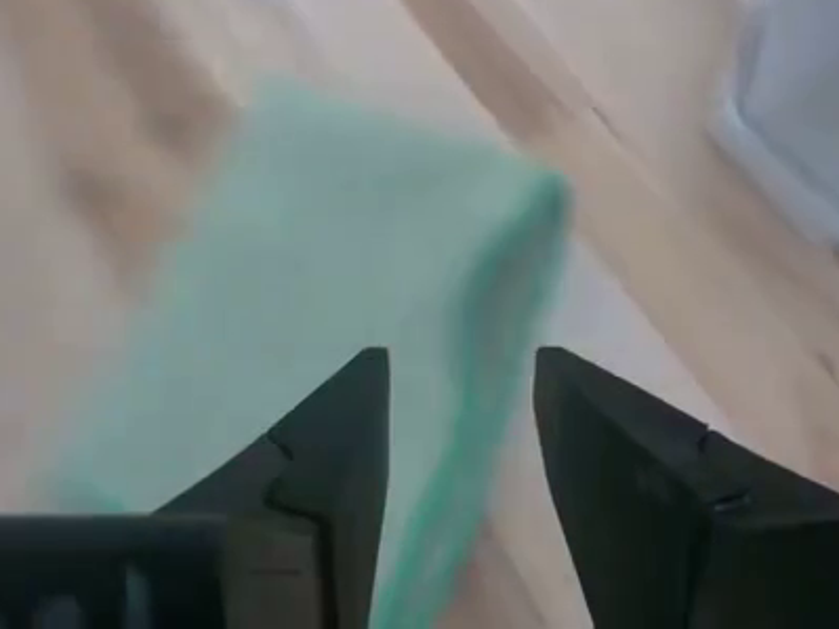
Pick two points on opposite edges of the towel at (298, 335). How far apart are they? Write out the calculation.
Real size: about 15.4 cm
Edges: (155, 282), (511, 415)
Size in pixels = sqrt((511 - 155)^2 + (415 - 282)^2) = 380 px
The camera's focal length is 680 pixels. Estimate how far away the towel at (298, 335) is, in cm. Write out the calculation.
Depth = focal length * real size / size in pixels = 680 * 15.4 / 380 = 27.6 cm
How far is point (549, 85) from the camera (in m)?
0.301
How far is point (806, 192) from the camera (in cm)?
25.5
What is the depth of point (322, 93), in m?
0.307
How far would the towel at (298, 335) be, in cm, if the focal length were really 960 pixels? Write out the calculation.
Depth = focal length * real size / size in pixels = 960 * 15.4 / 380 = 38.9 cm
